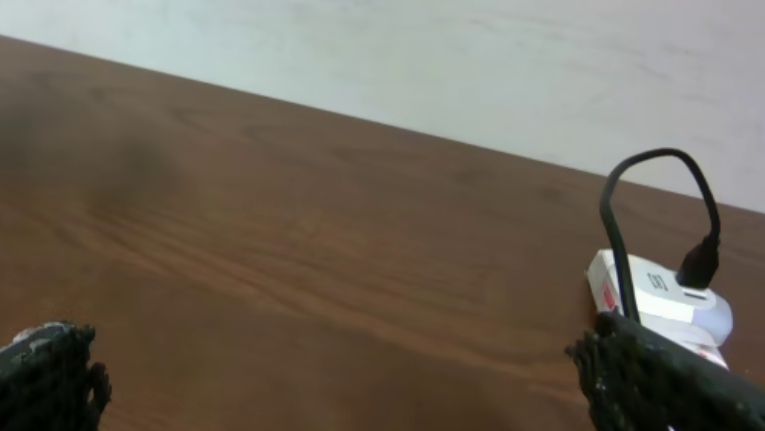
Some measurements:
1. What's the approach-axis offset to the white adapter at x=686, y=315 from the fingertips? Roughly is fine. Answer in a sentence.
Looking down the gripper's axis, the fingertips are behind the white adapter at x=686, y=315 by 7in.
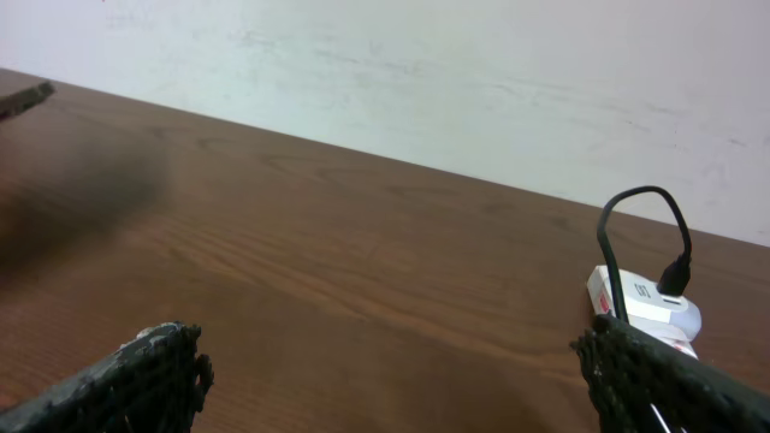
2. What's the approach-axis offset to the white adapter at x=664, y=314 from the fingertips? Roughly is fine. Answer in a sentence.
Looking down the gripper's axis, the fingertips are behind the white adapter at x=664, y=314 by 7in.
